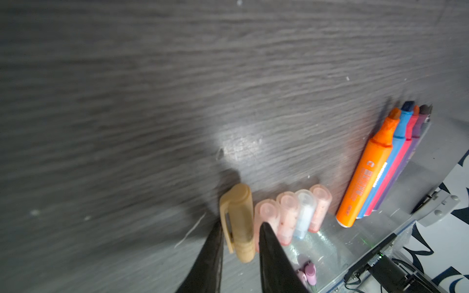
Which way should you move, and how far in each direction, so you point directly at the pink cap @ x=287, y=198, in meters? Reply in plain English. That's 0.031 m right and 0.008 m up.
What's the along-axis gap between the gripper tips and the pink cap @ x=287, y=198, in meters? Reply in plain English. Around 0.017 m forward.
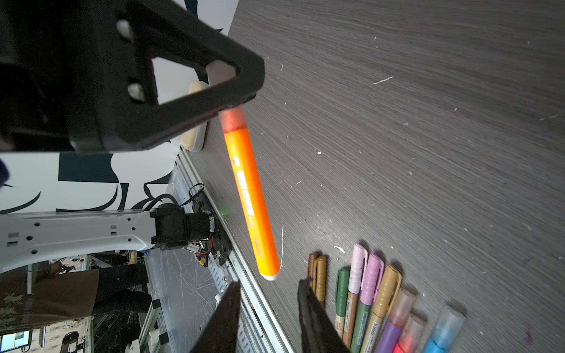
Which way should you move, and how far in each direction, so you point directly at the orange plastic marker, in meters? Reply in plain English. That's 0.025 m left and 0.088 m up.
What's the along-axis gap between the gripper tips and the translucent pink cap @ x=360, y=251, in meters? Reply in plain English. Around 0.119 m forward.
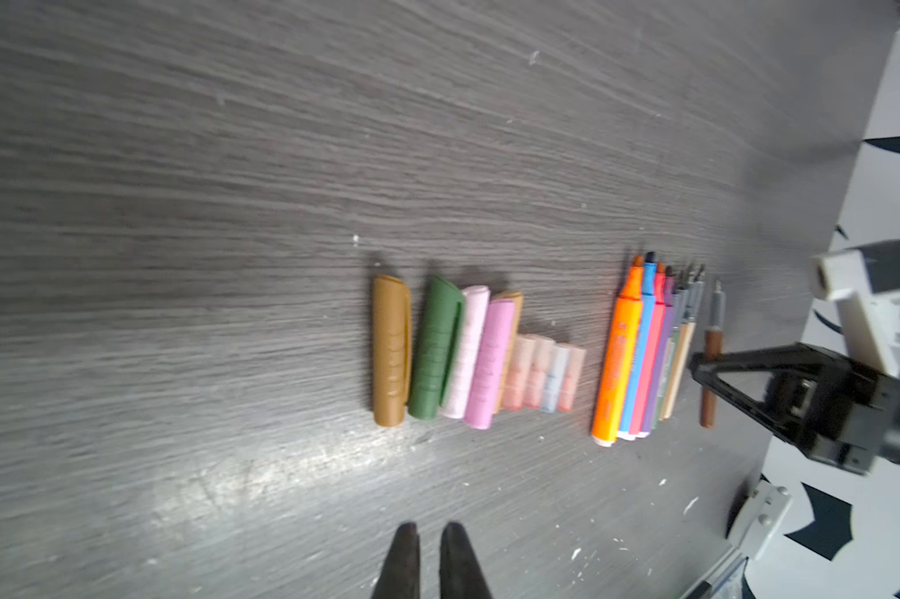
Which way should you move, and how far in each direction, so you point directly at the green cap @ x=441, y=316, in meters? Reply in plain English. That's 0.008 m right and 0.020 m up.
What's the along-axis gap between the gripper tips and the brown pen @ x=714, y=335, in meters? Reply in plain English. Around 0.231 m forward.
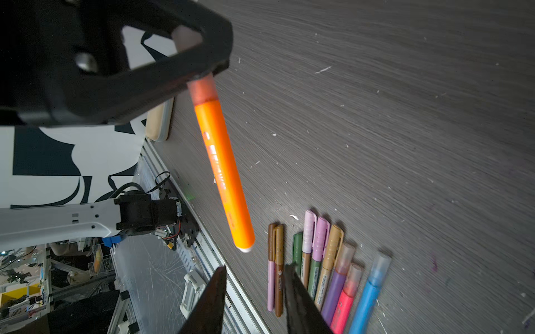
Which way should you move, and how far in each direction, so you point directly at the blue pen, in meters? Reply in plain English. That's 0.135 m right and 0.134 m down.
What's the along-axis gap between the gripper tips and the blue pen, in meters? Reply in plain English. Around 0.071 m forward.
